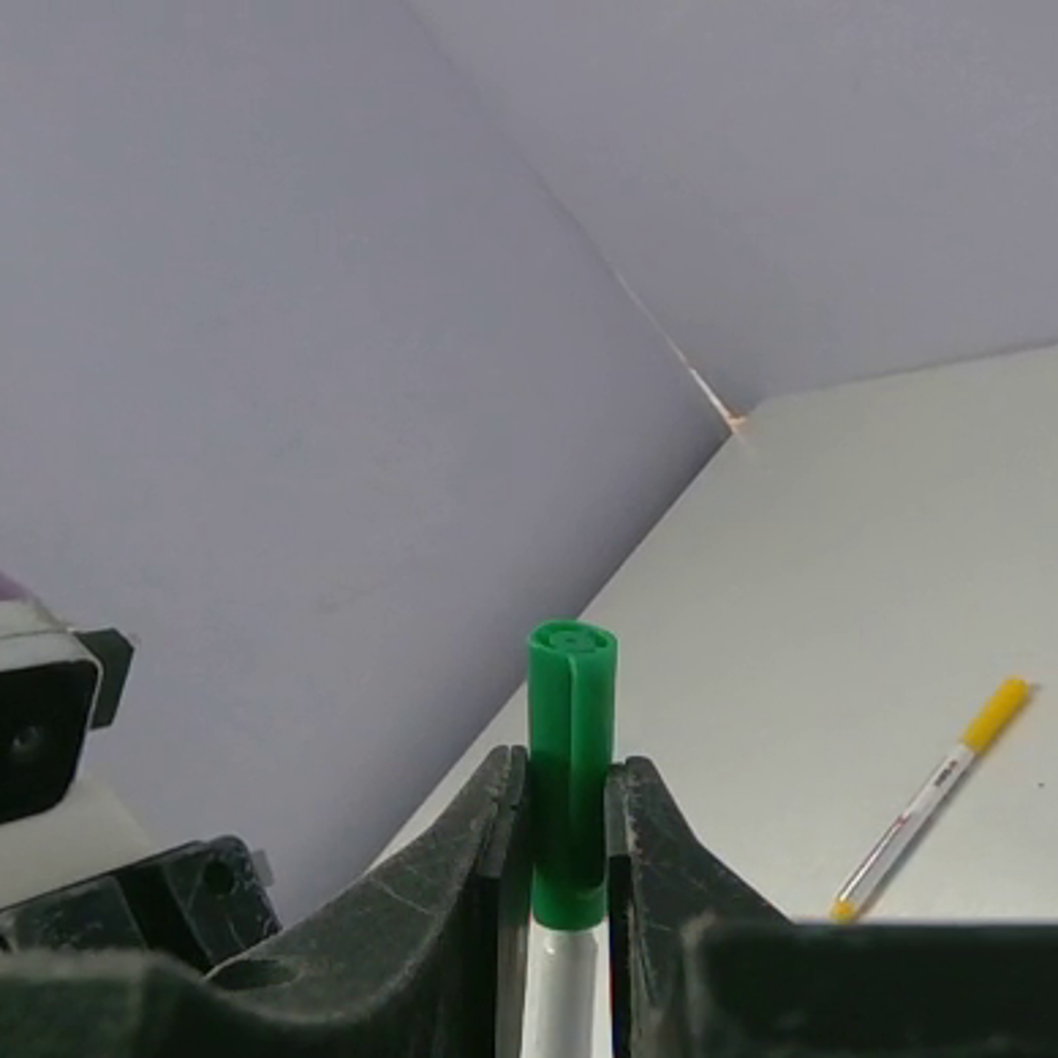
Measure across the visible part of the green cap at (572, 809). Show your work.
Real size ≈ 4.3 cm
Opposite edges: (572, 624), (572, 928)
Size in the image = 928 - 624 = 304 px
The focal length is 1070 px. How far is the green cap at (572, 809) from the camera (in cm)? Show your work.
Distance = focal length · real size / size in the image = 1070 · 4.3 / 304 = 15.1 cm
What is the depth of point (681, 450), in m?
0.980
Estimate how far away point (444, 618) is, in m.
0.866
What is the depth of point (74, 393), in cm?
71.4
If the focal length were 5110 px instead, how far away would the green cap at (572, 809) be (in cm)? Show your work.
Distance = focal length · real size / size in the image = 5110 · 4.3 / 304 = 72.3 cm
